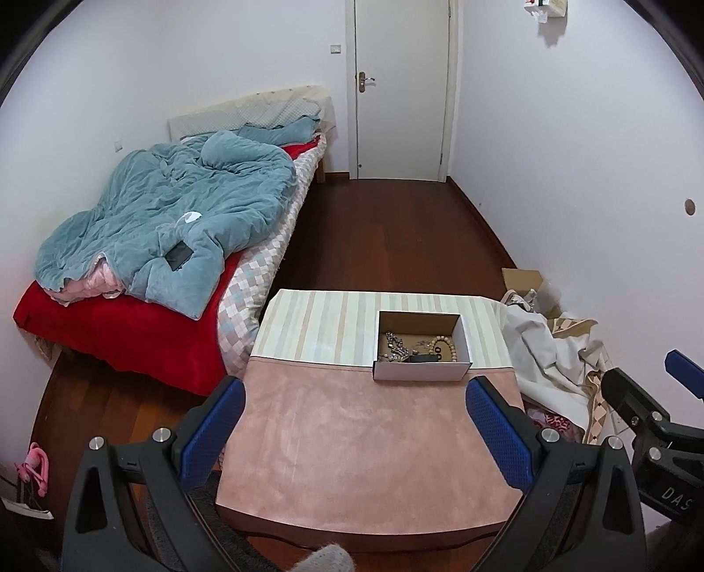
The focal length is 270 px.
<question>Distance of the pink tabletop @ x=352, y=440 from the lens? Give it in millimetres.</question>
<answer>424 mm</answer>
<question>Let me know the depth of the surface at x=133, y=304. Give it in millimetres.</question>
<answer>572 mm</answer>
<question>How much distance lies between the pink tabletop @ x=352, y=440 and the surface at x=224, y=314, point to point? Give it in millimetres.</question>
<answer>412 mm</answer>
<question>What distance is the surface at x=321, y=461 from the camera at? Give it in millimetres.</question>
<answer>395 mm</answer>
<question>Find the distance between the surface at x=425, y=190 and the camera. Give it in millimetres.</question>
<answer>2256 mm</answer>
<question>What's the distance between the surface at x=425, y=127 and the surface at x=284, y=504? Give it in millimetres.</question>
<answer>2625 mm</answer>
